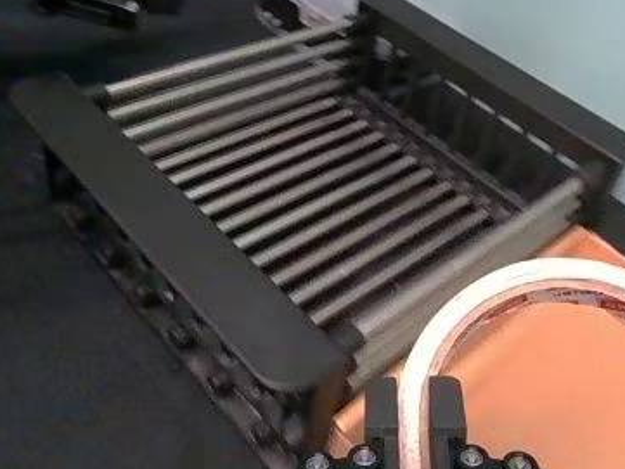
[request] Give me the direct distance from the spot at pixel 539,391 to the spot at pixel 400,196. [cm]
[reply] 15.8
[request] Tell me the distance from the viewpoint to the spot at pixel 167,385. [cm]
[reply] 32.8
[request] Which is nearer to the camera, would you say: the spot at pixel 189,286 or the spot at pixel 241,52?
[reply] spot at pixel 189,286
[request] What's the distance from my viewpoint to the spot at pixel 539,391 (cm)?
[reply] 34.2
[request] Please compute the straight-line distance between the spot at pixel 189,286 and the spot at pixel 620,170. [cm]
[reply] 24.0
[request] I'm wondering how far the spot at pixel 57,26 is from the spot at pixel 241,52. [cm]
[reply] 22.7
